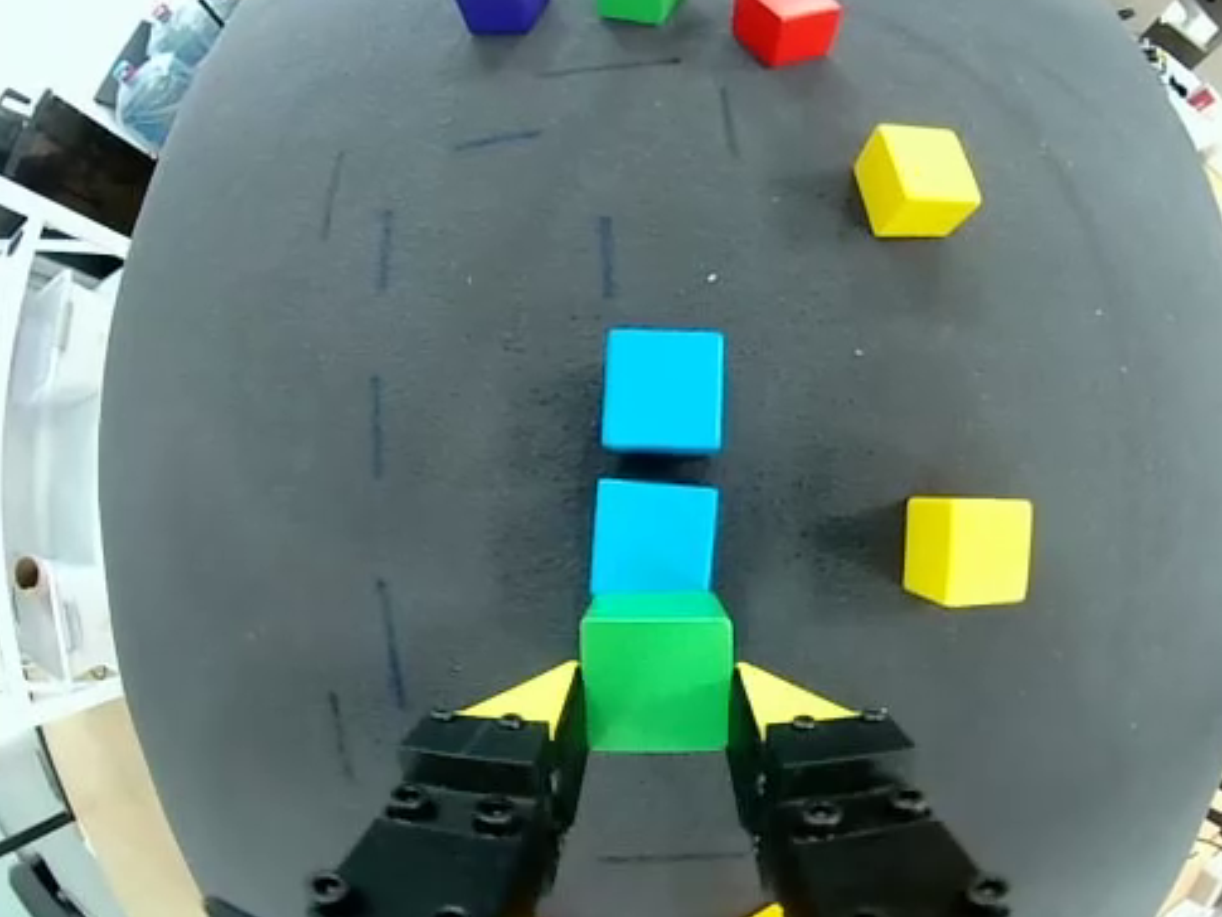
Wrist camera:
Sweeping a ruler's edge bottom-to-top across the picture, which object does it meet first, the blue cube at (663, 371) or the yellow cube at (966, 558)?
=> the yellow cube
Which way would a fan aimed from the green cube at (658, 648) at the yellow cube at (966, 558) push the air, left or right as seen by the camera?
=> right
Does a band rising from the image's bottom edge touch the yellow cube at (966, 558) before it touches the blue cube at (663, 371)?
=> yes
If someone behind the camera can't find the yellow cube at (966, 558), should I say check to the left or right of the blue cube at (663, 371)?
=> right
